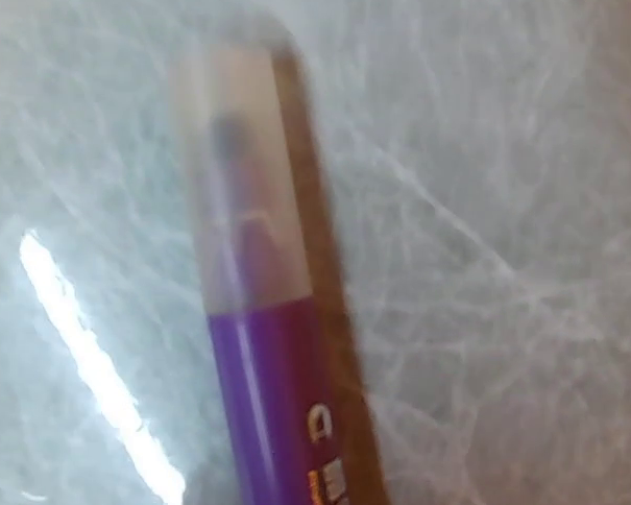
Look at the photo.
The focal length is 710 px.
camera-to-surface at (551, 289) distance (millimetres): 101
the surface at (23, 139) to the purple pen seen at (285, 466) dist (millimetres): 68
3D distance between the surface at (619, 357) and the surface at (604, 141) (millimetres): 33
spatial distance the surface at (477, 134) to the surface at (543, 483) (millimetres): 54
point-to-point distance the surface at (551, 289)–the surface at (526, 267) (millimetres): 5
